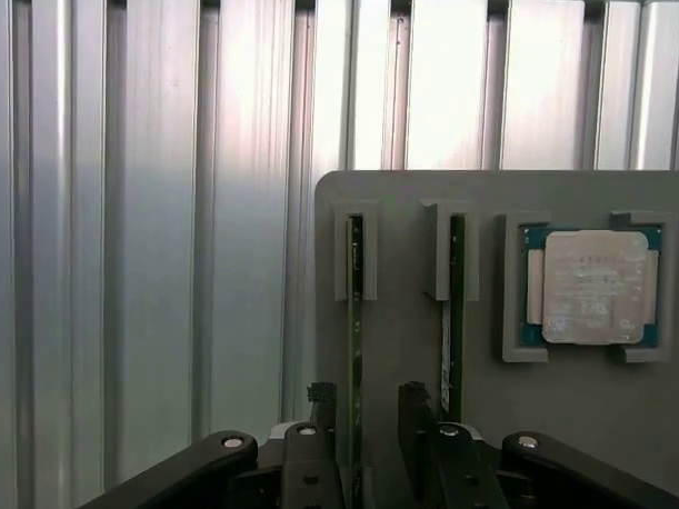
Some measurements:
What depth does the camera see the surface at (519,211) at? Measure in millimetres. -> 174
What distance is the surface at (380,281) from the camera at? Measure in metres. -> 0.177
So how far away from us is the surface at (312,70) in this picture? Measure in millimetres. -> 187
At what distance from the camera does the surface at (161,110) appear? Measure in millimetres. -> 189
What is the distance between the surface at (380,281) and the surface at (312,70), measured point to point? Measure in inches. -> 3.7
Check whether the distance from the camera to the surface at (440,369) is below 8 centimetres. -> no
